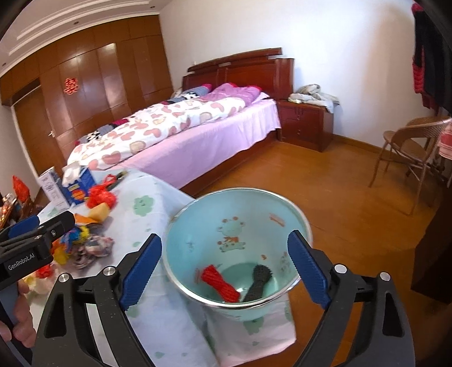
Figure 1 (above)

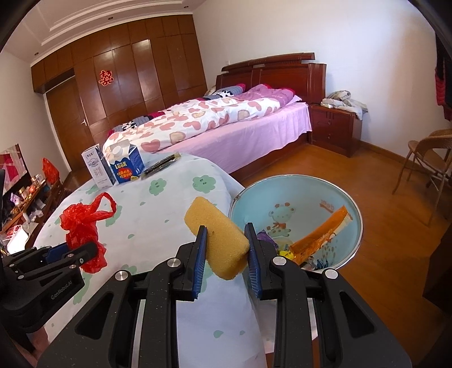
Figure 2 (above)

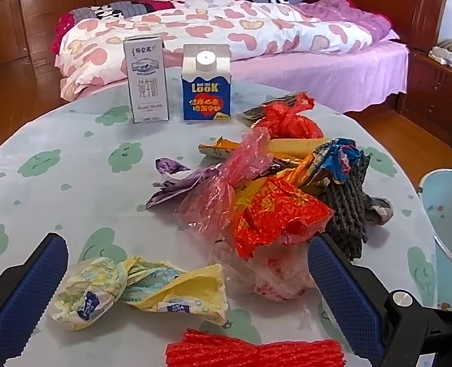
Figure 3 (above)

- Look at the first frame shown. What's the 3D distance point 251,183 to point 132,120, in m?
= 1.35
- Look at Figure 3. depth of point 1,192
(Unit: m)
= 0.29
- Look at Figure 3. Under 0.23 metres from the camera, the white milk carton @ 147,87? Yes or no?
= No
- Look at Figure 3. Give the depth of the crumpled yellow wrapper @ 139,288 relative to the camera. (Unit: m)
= 0.20
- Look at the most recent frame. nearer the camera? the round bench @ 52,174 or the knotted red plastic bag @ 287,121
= round bench
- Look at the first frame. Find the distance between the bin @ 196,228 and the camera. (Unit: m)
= 0.33
